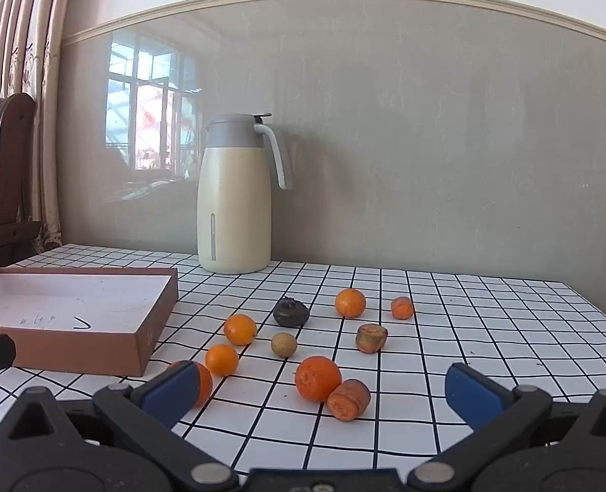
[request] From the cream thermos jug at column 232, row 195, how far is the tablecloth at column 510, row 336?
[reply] 47.1 centimetres
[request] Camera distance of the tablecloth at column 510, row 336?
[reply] 42.1 centimetres
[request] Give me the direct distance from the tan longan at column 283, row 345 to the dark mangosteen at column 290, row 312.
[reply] 8.0 centimetres
